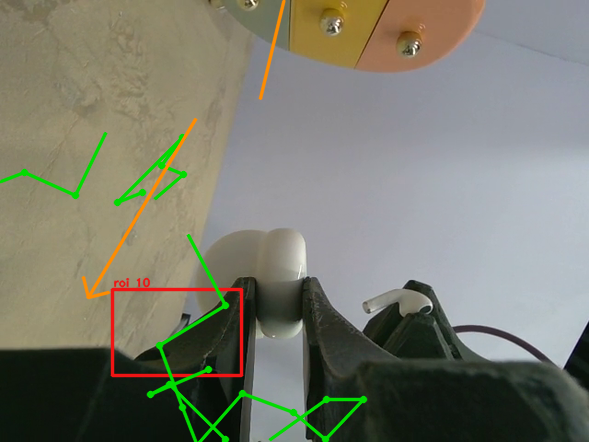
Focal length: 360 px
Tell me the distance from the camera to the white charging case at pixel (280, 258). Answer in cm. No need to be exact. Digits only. 14
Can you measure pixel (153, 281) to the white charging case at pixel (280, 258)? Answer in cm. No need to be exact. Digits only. 39
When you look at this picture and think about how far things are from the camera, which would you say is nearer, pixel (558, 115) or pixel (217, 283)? pixel (217, 283)
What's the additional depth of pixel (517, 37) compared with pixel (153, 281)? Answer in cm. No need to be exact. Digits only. 21
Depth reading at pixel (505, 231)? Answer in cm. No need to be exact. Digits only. 79
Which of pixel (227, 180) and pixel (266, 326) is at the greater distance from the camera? pixel (227, 180)
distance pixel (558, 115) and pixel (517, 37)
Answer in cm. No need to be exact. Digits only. 19
